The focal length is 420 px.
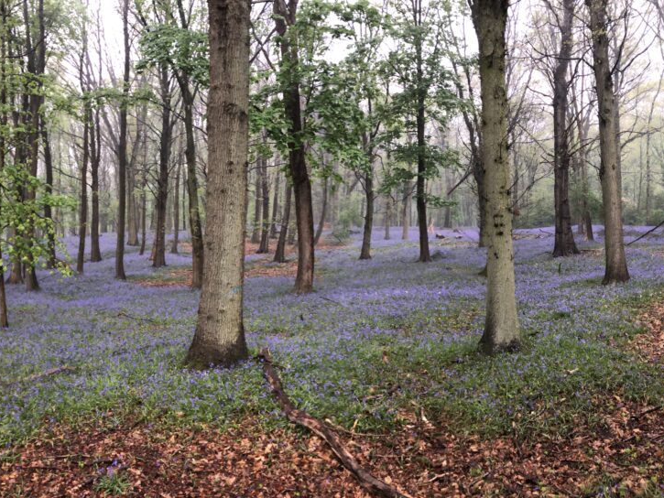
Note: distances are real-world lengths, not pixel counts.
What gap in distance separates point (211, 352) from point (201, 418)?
1623 mm

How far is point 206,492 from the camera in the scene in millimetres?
4503

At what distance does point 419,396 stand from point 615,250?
8818 millimetres

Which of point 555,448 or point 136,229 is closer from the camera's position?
point 555,448

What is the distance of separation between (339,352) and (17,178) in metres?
7.75

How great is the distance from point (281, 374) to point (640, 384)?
5.02 m

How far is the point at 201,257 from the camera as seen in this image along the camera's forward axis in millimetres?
18141

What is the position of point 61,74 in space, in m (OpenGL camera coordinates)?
(-17.30, 11.17, -27.21)

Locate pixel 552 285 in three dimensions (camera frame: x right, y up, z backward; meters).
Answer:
(6.59, -1.08, -12.46)

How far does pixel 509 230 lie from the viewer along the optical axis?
6.80 meters

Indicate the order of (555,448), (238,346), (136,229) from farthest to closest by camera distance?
(136,229)
(238,346)
(555,448)

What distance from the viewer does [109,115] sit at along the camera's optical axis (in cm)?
3852

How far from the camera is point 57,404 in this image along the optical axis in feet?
19.5

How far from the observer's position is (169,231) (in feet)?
167

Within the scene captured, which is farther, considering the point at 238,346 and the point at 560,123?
the point at 560,123

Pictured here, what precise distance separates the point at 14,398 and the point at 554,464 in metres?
7.26

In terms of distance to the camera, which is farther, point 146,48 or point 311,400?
point 146,48

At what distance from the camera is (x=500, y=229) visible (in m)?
6.76

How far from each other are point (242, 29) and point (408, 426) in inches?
263

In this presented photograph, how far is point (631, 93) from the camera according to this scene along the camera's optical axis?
137 feet

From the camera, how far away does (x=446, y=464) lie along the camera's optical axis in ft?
15.7

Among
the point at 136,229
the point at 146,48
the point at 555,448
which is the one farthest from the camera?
the point at 136,229

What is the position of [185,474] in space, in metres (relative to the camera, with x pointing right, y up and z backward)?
(-1.63, -2.51, -4.71)
